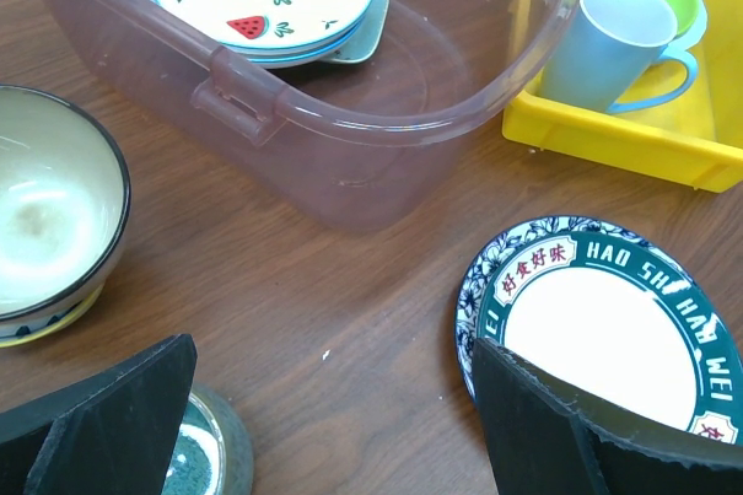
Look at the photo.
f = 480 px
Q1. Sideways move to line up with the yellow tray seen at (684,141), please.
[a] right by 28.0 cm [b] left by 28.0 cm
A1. [a]

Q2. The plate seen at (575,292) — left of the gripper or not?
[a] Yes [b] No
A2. [b]

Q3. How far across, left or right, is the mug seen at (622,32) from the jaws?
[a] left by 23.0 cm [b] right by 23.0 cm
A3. [b]

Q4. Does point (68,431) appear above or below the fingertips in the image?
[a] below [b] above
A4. [a]

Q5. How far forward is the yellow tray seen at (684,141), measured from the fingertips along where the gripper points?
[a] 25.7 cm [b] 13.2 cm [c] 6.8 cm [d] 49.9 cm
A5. [a]

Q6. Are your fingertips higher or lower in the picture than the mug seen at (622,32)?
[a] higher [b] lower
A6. [b]

